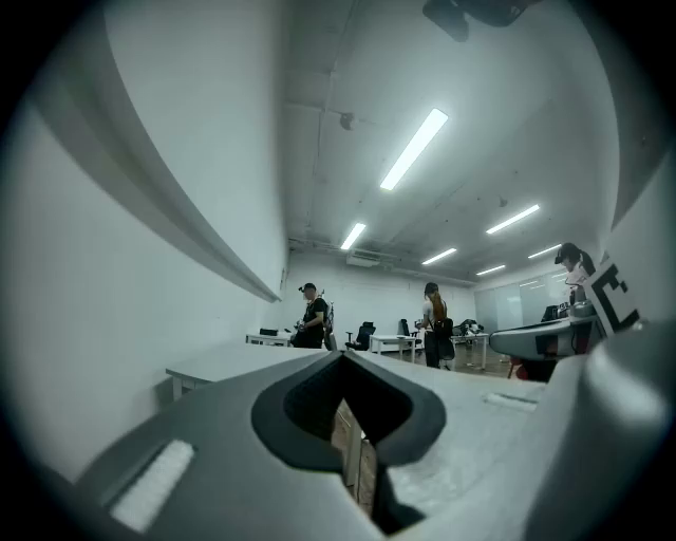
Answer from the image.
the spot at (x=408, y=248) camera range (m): 5.0
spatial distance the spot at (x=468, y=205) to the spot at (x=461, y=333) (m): 2.7
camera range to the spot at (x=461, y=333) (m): 2.6
